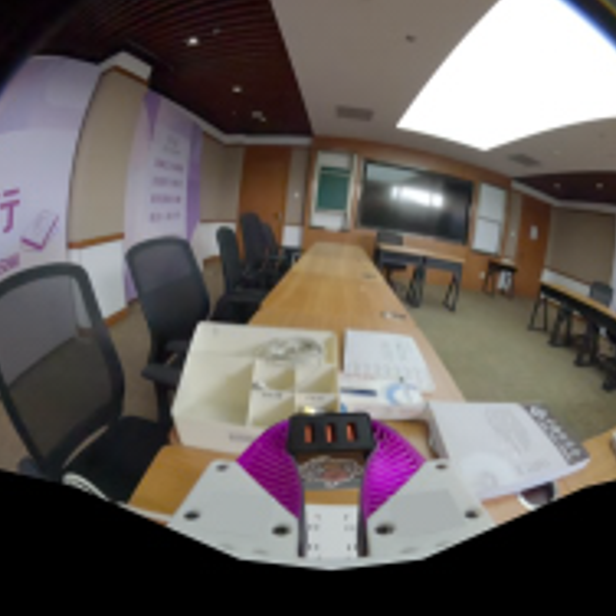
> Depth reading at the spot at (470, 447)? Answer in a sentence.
The picture puts the spot at (470, 447) at a depth of 0.32 metres.
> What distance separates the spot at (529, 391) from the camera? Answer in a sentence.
The spot at (529, 391) is at a depth of 1.73 metres.
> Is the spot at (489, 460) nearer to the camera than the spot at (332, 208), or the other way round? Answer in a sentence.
In this photo, of the spot at (332, 208) and the spot at (489, 460), the one closer to the camera is the spot at (489, 460).
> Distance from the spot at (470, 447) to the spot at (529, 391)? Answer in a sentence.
As the crow flies, the spot at (529, 391) to the spot at (470, 447) is 2.16 metres.
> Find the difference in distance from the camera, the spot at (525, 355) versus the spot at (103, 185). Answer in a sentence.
How much farther the spot at (525, 355) is than the spot at (103, 185) from the camera: 0.51 metres.
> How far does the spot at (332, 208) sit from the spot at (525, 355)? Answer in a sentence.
From the spot at (525, 355) to the spot at (332, 208) it is 4.08 metres.
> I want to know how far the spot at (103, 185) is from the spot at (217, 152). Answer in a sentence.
The direct distance between the spot at (103, 185) and the spot at (217, 152) works out to 3.18 metres.
